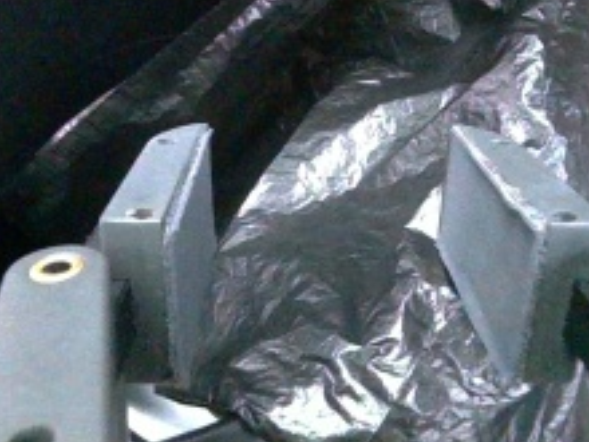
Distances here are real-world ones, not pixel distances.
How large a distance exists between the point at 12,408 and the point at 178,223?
0.113ft

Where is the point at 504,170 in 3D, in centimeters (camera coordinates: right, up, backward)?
(3.5, 0.8, -9.5)

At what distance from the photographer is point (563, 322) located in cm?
8.4

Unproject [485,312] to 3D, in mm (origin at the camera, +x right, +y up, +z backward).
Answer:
(32, -15, -99)

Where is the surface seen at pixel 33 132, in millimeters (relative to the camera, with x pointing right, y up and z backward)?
(-128, 43, -280)

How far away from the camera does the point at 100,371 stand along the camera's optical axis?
0.062m

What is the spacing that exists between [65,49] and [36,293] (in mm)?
234

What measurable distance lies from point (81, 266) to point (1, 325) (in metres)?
0.014

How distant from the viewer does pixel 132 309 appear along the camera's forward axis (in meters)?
0.083

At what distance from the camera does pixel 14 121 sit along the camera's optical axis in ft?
0.887

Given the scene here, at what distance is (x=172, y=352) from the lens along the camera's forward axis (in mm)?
85

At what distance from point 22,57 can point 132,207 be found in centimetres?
21.5

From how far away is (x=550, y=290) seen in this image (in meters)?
0.083

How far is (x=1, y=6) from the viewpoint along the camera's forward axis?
0.241m

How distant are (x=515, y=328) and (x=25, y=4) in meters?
0.247

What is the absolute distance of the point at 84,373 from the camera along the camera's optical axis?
0.200 ft

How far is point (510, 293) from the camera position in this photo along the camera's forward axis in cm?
9.0
